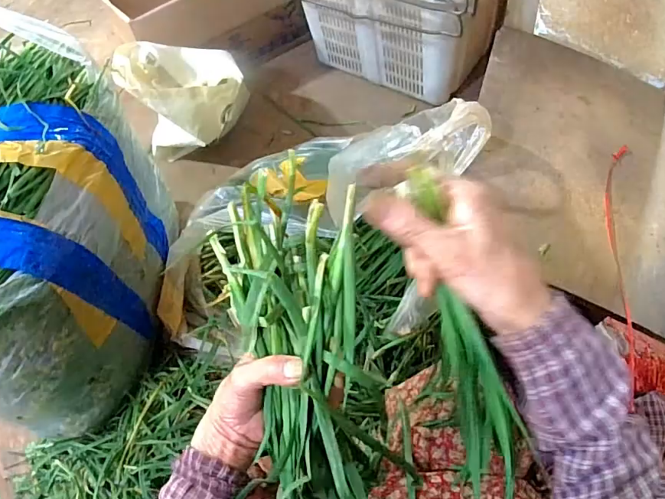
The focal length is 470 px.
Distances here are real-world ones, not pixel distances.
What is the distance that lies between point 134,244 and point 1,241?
244mm

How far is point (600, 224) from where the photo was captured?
52.7cm

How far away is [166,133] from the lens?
105.5cm

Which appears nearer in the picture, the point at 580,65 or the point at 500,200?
the point at 500,200

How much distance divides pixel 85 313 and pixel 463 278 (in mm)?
489

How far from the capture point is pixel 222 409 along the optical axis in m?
0.35

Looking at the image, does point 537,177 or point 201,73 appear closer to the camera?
point 537,177

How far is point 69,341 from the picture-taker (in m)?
0.53

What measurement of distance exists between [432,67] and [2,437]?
4.265ft

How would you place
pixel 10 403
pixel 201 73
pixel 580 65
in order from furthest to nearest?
pixel 201 73, pixel 580 65, pixel 10 403

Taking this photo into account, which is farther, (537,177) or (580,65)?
(580,65)

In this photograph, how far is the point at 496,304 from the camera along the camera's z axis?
0.26m

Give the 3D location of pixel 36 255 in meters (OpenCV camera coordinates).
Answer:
(-0.330, 0.003, 0.455)

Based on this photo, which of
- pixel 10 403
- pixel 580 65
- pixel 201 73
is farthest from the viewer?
pixel 201 73

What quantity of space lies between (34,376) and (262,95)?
925 millimetres

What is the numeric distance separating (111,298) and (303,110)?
72.7 cm

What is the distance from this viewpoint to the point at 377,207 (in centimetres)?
27.1

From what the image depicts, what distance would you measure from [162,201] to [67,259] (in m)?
0.32

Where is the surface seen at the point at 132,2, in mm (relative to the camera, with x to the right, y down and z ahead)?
(-513, -692, 1079)

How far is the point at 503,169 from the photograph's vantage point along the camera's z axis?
56.8 cm

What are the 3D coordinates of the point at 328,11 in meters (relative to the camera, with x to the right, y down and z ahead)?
(0.012, -0.573, 1.039)

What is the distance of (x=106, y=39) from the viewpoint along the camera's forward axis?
1512 millimetres

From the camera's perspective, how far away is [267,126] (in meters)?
1.13
